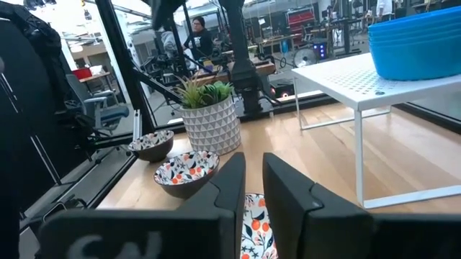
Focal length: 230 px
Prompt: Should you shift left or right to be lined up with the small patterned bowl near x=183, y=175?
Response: The small patterned bowl near x=183, y=175? left.

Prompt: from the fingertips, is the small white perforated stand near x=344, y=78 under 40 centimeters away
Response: Yep

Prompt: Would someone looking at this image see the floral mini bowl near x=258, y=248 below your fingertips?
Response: Yep.

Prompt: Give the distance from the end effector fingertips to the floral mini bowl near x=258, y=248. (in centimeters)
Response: It measures 21.6 centimeters.

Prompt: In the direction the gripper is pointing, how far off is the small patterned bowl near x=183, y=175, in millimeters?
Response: That'd be 319 millimeters.

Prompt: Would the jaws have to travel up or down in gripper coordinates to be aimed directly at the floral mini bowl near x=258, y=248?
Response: Move down.

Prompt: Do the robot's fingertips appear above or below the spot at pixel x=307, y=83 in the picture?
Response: The robot's fingertips appear below the spot at pixel x=307, y=83 in the picture.

